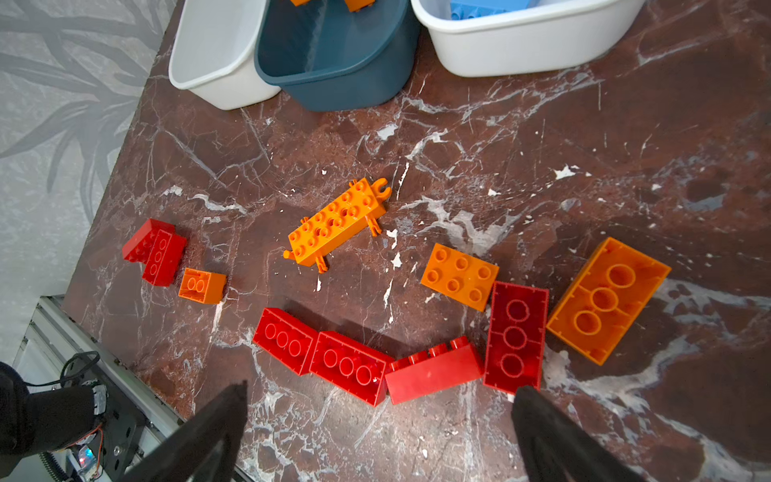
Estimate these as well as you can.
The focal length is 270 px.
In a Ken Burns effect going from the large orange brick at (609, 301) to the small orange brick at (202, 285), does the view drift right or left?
left
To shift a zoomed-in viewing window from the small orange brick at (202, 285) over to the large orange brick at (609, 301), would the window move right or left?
right
